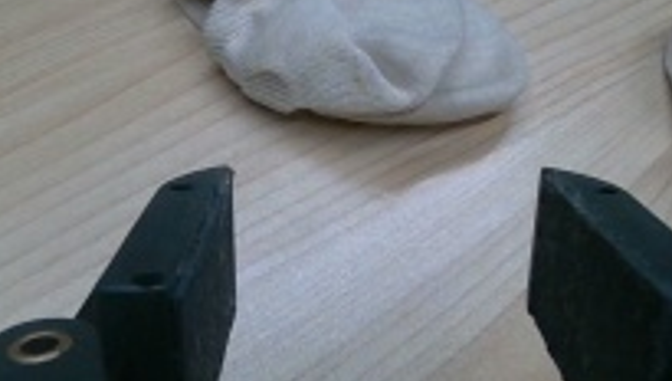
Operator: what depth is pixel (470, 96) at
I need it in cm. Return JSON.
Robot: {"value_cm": 18.4}
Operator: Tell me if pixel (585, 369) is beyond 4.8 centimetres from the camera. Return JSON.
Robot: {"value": true}
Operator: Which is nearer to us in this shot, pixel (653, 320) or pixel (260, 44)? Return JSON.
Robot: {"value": "pixel (653, 320)"}
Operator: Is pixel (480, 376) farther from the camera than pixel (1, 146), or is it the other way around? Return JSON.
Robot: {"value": "pixel (1, 146)"}
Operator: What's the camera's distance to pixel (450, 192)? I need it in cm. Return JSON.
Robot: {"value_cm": 18.3}
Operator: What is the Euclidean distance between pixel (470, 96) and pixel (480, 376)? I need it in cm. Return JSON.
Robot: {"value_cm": 7.1}
